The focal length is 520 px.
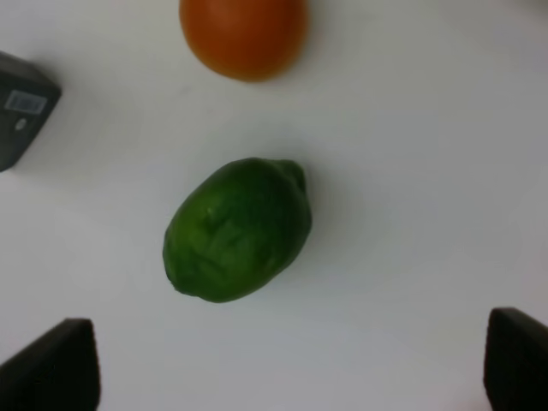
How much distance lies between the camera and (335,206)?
304mm

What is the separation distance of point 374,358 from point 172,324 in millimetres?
122

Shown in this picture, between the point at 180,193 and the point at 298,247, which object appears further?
the point at 180,193

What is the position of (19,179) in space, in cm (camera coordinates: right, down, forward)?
(-15.7, -1.7, 32.2)

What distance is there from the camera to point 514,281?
0.296m

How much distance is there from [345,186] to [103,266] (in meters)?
0.155

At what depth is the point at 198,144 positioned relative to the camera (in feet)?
1.015

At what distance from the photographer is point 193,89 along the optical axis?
0.308m

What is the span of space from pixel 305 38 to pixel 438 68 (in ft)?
0.255

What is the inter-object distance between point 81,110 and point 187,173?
0.074 m

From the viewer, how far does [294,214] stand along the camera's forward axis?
0.838ft

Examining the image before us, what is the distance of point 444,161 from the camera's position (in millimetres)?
297

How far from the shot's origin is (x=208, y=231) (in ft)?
0.792

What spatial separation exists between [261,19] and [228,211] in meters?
0.096

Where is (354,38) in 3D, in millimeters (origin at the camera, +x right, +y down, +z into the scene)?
(45, -96, 299)

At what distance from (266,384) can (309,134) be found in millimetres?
151

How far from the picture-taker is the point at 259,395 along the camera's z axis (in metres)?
0.317

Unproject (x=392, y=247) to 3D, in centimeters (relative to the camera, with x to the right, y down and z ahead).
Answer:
(6.7, 2.4, 30.2)

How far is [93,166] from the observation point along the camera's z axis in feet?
1.039
